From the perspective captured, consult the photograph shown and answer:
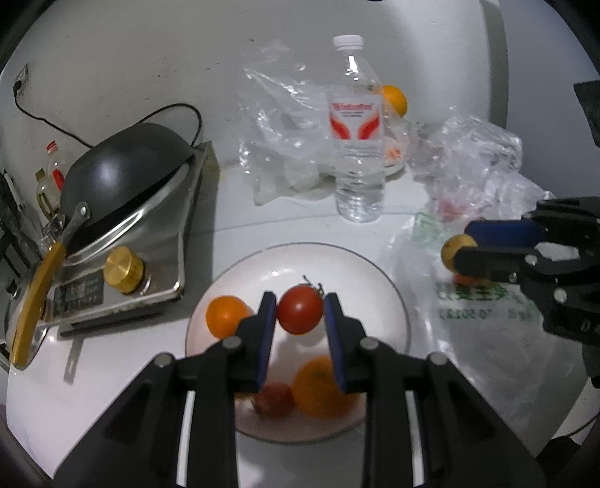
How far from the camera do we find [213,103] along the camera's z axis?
0.433 metres

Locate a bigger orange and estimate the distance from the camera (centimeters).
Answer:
(319, 387), 11.3 centimeters

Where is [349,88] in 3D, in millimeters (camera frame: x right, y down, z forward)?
(50, -152, 186)

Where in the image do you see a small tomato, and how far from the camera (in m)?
(300,309), 0.112 m

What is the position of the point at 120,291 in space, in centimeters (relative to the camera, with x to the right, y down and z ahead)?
(-15.7, 4.3, 15.6)

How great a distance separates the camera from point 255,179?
327 millimetres

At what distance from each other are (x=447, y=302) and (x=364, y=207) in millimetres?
150

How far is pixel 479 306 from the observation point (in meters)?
0.166

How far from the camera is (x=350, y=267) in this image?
20.3 cm

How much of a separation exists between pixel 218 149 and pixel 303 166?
30.0 cm

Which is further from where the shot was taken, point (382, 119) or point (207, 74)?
point (207, 74)

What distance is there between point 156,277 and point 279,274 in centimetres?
11.7

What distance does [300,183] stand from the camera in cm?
35.2

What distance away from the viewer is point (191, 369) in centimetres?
6.4

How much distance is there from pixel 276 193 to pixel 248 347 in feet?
1.004

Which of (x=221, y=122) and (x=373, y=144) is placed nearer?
(x=373, y=144)

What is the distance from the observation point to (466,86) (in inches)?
18.68

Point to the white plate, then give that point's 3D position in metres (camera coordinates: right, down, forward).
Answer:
(390, 297), at (0.073, 0.043, 0.169)

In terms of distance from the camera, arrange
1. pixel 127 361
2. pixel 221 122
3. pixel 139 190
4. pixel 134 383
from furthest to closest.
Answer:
pixel 221 122, pixel 139 190, pixel 127 361, pixel 134 383

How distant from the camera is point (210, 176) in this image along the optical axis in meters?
0.498
